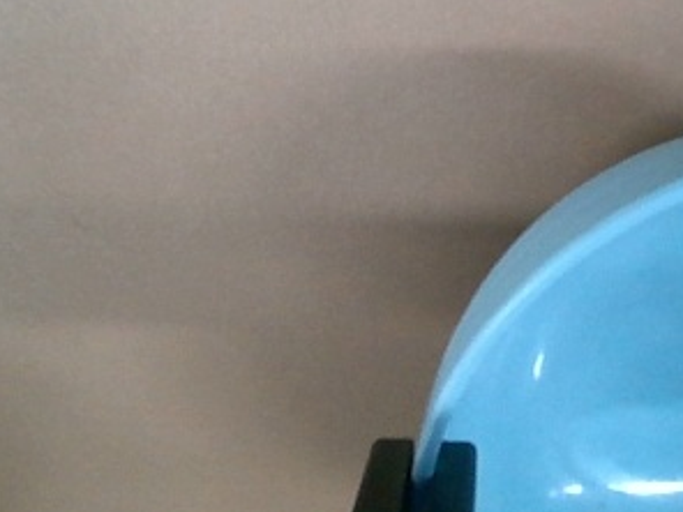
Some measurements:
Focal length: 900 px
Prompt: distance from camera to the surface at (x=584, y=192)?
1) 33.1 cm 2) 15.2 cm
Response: 2

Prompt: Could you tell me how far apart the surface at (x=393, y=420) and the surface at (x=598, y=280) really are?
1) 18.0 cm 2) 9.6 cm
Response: 2

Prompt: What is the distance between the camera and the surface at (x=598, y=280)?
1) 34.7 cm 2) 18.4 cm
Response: 2

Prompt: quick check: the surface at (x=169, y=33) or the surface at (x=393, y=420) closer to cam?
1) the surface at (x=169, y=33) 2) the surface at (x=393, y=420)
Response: 1

